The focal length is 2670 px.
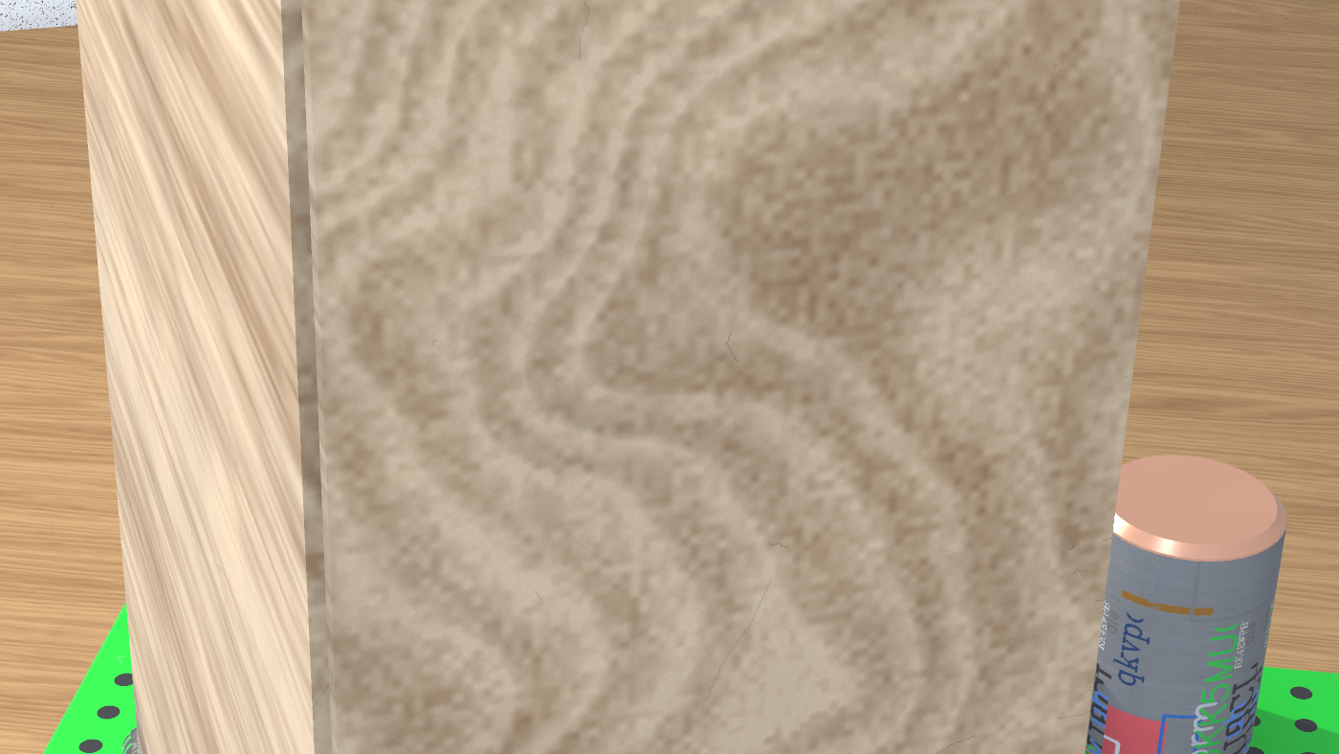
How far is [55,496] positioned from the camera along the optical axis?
291.9 centimetres

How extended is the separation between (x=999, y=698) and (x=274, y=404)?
168 mm

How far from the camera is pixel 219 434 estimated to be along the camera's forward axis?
23.34 inches

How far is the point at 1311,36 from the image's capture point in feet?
13.91

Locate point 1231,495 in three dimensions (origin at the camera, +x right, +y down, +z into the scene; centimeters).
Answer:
(21.6, 4.5, 102.6)

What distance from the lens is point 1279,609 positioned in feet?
9.15

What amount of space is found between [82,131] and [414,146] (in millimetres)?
3427

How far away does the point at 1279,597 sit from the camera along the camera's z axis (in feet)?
9.21

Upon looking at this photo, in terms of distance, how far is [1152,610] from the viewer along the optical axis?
3.306 ft

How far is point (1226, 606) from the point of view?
100.4 centimetres

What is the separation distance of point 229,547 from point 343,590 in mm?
109

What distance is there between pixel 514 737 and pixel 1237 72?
372.3 cm

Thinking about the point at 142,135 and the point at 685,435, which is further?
the point at 142,135

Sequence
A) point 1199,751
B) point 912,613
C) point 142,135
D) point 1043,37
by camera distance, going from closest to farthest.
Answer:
point 1043,37 < point 912,613 < point 142,135 < point 1199,751

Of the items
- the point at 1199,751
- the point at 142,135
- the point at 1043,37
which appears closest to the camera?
the point at 1043,37

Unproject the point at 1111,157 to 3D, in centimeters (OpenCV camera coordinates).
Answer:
(8.5, -4.2, 51.2)

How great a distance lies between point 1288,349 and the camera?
3.30 metres

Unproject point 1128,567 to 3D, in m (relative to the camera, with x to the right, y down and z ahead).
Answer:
(0.173, 0.072, 1.007)

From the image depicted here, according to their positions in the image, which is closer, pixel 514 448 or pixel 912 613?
pixel 514 448

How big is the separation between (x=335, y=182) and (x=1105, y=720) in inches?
25.46

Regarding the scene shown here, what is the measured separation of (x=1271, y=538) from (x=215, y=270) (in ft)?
1.81

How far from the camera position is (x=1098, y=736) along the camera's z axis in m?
1.05

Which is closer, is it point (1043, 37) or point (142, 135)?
point (1043, 37)
